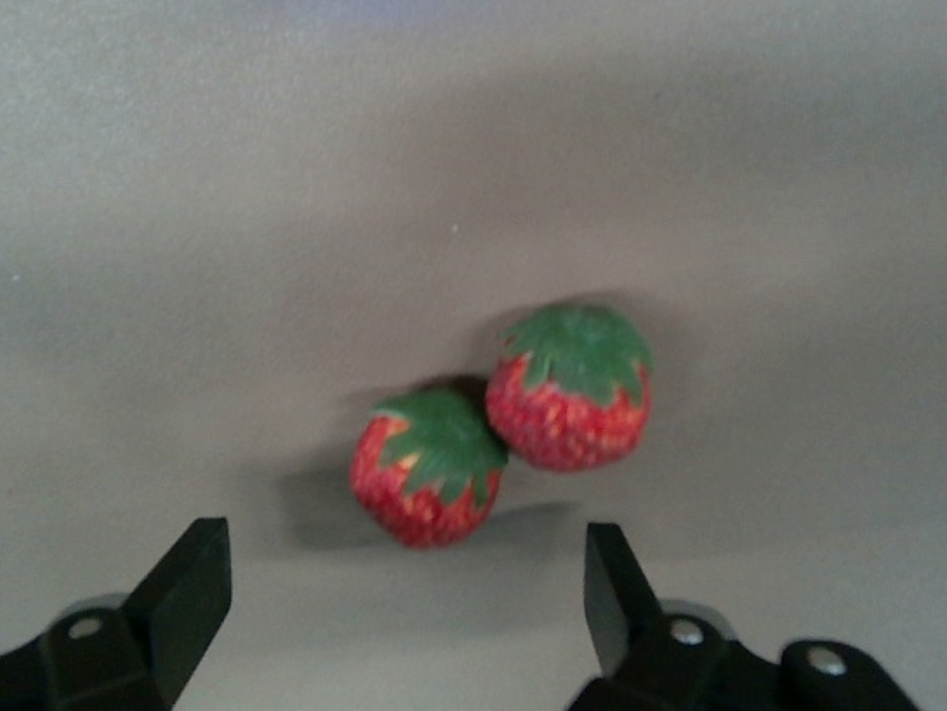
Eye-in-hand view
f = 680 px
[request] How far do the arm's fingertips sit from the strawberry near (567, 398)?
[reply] I estimate 6.4 centimetres.
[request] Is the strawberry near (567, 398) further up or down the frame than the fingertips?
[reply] The strawberry near (567, 398) is further up in the frame.
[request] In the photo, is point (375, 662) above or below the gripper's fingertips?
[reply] Point (375, 662) appears below the gripper's fingertips in the photo.
